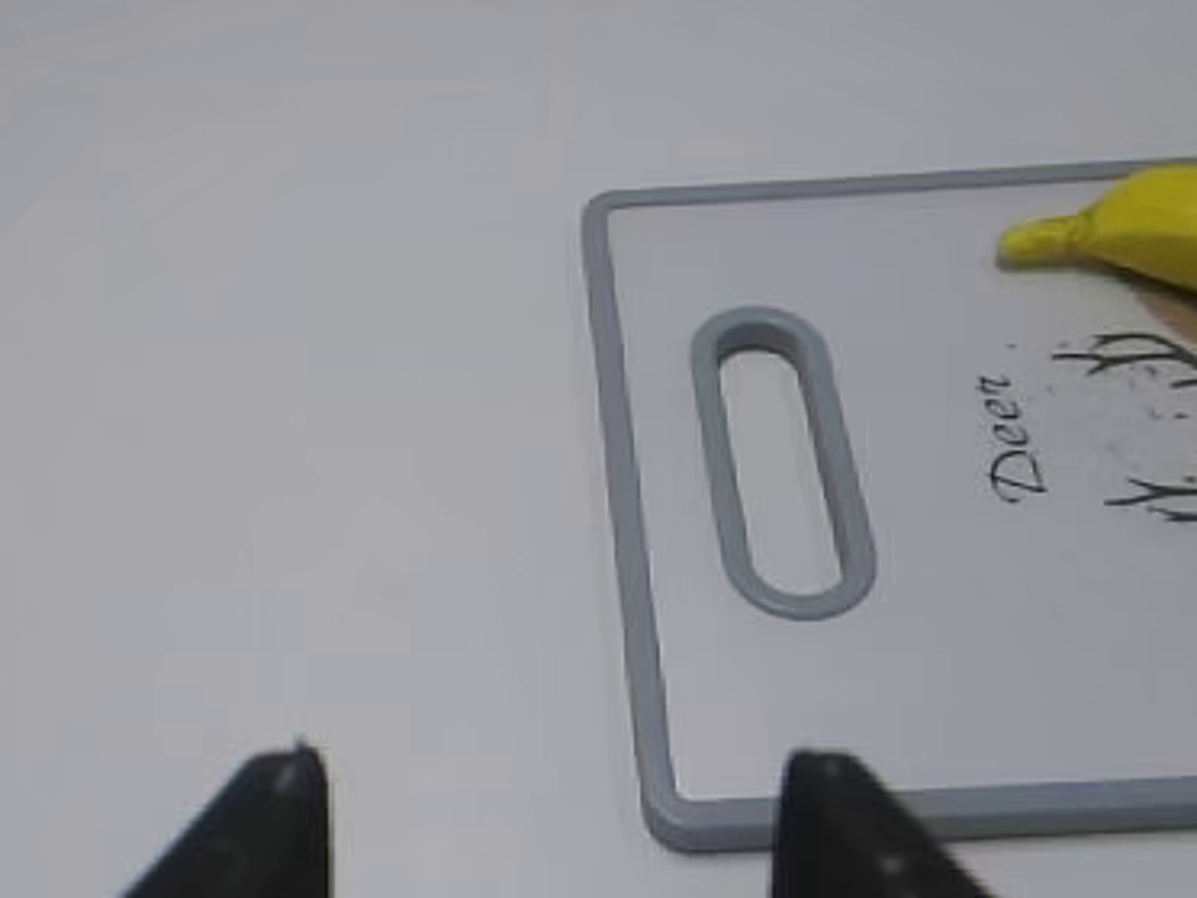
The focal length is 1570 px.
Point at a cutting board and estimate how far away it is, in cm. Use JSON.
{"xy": [1108, 603], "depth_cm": 40.5}
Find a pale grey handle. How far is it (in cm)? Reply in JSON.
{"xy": [744, 329], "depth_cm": 47.6}
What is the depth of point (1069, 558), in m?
0.415
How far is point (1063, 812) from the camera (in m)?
0.370
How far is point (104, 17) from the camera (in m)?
0.612
